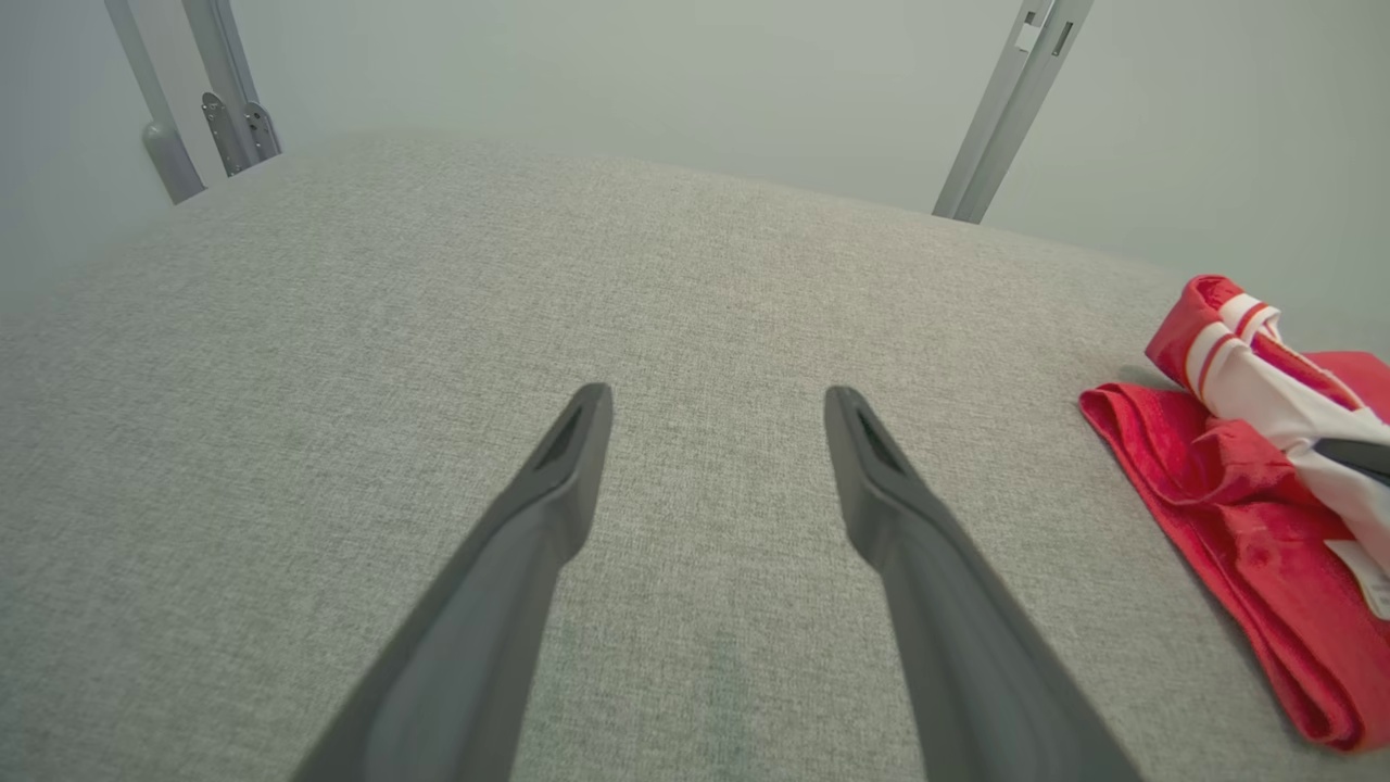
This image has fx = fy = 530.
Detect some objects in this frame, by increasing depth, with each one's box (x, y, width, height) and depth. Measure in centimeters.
- metal post: [933, 0, 161, 224], 58.2 cm
- metal post: [105, 0, 100, 204], 63.2 cm
- metal post: [184, 0, 95, 164], 66.8 cm

